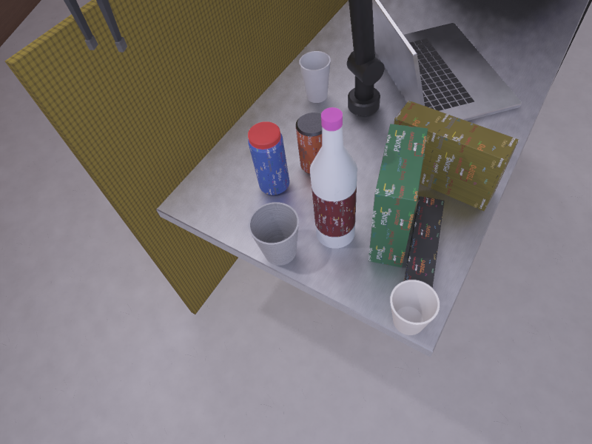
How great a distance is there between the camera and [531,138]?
1933mm

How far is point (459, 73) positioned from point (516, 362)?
0.941 metres

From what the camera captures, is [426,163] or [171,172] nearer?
[426,163]

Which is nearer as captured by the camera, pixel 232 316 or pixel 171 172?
pixel 171 172

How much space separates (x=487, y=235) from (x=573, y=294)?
344 millimetres

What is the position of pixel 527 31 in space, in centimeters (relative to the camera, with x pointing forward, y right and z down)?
(115.1, 60.9, -50.2)

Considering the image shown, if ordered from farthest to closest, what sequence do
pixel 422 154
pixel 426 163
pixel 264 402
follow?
pixel 264 402 > pixel 426 163 > pixel 422 154

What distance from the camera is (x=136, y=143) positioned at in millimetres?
1026

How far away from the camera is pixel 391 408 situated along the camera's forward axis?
53.87 inches

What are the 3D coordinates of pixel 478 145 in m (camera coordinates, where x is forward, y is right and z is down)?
(0.754, 0.315, -0.132)

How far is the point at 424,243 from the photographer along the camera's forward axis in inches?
30.69

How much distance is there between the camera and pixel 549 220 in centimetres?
169.3

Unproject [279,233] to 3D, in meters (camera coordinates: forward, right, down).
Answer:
(0.846, -0.032, 0.022)

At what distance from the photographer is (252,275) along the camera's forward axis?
1677 mm

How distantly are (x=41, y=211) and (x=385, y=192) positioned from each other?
182.6 cm

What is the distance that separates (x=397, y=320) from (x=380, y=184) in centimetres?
21.4

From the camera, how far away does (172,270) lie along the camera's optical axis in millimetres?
1365

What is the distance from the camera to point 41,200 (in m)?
1.992

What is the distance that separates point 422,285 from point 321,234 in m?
0.210

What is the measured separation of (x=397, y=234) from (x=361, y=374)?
868 mm

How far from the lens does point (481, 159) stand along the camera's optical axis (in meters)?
0.760

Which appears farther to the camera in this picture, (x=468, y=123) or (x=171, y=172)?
(x=171, y=172)

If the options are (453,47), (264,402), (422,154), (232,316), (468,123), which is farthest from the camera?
(232,316)
